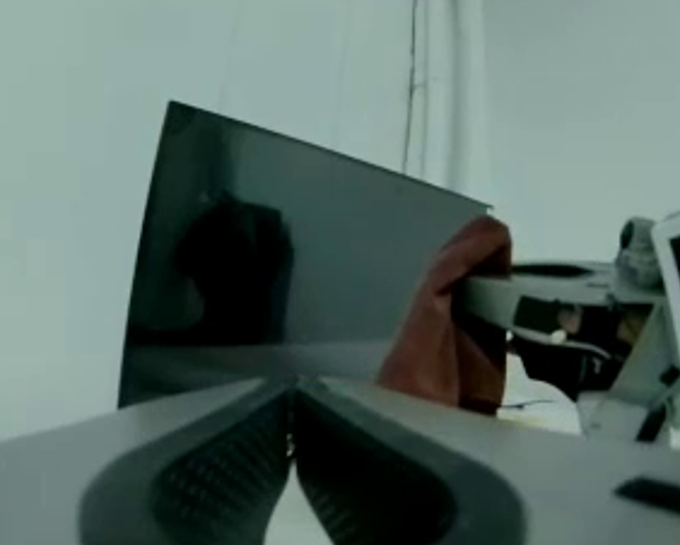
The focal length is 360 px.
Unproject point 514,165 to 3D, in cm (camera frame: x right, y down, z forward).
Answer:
(53.4, -30.6, 102.7)

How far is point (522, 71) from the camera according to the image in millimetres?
990

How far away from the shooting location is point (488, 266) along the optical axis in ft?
0.753

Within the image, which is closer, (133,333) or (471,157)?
(133,333)

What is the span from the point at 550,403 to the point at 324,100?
973 millimetres

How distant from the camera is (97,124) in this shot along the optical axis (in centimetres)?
46.0

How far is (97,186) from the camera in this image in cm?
47.8

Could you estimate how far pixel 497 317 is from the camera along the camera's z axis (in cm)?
22.0

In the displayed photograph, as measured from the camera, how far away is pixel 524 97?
991 millimetres

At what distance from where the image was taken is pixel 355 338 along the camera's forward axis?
52.3 cm

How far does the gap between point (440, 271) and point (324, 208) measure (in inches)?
9.99

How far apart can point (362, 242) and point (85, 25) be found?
0.566 meters

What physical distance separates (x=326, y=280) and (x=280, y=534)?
1.030 feet

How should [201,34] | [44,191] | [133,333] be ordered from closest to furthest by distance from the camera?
[133,333], [44,191], [201,34]

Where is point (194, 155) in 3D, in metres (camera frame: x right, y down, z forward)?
(-0.149, -0.118, 0.340)

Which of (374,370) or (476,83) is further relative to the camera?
(476,83)

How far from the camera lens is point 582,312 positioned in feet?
0.615

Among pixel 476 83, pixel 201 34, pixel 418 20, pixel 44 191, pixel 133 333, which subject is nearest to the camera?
pixel 133 333

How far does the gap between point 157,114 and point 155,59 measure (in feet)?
0.333

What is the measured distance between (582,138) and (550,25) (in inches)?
15.64

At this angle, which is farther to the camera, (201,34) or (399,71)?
(399,71)

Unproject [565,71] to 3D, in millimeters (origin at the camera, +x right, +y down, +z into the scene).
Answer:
(687, -560, 896)

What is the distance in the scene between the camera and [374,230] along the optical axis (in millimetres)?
510
